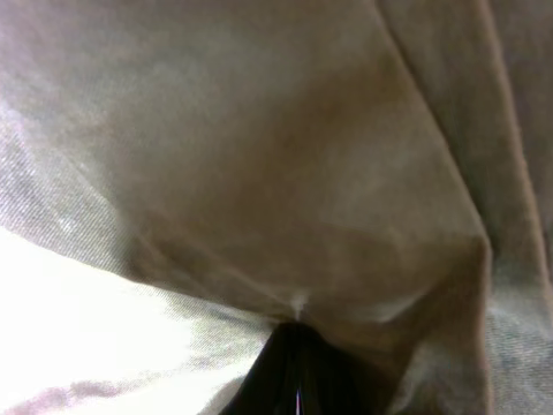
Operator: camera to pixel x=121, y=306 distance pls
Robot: Looks like 9.6 centimetres.
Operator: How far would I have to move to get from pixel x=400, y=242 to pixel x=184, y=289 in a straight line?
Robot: Roughly 5.1 centimetres in a straight line.
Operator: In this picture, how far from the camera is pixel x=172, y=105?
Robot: Close to 6.7 centimetres.
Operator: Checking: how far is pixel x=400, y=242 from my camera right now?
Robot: Looks like 7.3 centimetres.
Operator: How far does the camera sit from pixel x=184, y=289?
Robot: I'd say 9.1 centimetres.
